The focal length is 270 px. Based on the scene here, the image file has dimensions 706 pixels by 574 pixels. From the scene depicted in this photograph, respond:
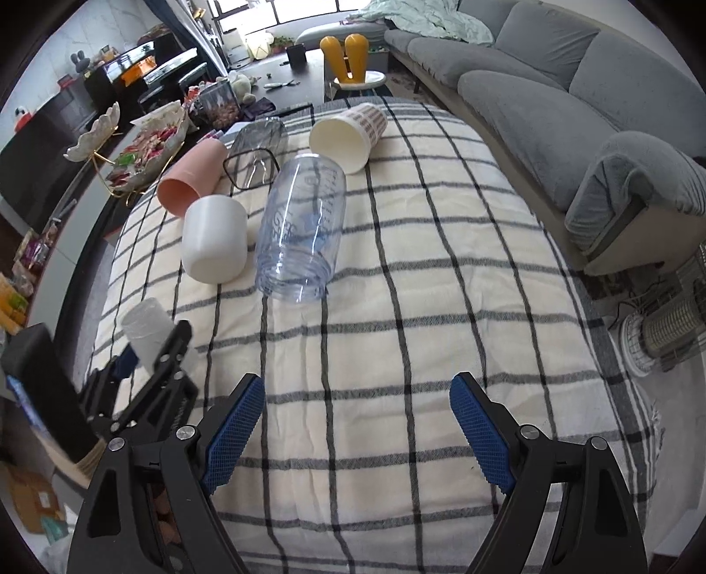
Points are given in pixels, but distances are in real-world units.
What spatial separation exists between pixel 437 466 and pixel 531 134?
0.733 metres

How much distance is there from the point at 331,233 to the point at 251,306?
9.8cm

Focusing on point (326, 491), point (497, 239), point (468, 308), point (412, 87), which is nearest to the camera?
point (326, 491)

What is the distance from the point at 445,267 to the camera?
0.740 ft

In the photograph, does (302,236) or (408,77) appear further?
(408,77)

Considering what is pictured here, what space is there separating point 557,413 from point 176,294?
38.1 centimetres

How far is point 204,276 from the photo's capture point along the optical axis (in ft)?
0.737

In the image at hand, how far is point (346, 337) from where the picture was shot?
0.211m

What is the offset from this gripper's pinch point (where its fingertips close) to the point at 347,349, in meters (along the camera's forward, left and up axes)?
(0.077, 0.009, 0.001)

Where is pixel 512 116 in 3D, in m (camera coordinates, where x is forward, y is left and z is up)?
(0.521, -0.427, 0.511)

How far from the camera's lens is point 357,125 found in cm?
23.9

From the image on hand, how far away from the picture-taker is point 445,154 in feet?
0.957

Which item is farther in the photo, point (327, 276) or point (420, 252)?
point (420, 252)

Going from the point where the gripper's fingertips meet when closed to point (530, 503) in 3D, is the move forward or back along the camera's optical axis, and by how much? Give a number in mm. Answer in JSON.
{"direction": "back", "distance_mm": 85}

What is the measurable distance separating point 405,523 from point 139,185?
78.5 cm

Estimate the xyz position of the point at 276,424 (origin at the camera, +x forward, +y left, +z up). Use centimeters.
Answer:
(18.7, 6.1, -9.2)

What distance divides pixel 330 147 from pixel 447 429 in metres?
0.294

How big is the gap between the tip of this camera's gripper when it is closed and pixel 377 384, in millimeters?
68

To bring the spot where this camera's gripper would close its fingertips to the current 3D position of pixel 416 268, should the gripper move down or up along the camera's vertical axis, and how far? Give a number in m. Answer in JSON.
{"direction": "up", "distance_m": 0.067}

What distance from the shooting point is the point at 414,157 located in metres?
0.293

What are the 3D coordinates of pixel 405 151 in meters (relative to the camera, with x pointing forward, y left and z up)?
(0.300, -0.061, 0.191)

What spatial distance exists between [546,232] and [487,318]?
0.132 meters

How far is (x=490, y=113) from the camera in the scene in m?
0.615

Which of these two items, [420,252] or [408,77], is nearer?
[420,252]

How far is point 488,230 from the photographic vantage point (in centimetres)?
23.7

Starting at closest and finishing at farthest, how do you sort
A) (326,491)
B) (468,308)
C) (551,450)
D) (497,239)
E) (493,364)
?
(551,450) → (326,491) → (493,364) → (468,308) → (497,239)

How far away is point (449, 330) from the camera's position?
0.203 meters
